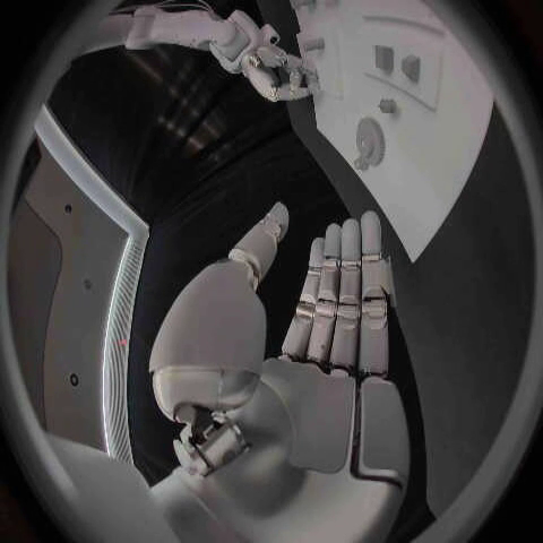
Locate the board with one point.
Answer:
(451,126)

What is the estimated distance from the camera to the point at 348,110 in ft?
0.66

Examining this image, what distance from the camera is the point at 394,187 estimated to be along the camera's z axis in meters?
0.18

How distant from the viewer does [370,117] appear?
0.522 ft

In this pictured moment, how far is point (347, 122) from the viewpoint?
0.729 feet

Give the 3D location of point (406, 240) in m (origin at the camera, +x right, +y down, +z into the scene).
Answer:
(0.203, -0.039, 0.185)

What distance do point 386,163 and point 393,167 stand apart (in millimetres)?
15

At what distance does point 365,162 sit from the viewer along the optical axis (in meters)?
0.20

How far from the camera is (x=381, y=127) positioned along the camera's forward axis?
0.485ft

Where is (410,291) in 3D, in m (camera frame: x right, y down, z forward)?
(0.240, 0.027, 0.212)

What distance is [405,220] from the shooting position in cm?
17.4

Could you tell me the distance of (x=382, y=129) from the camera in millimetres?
147
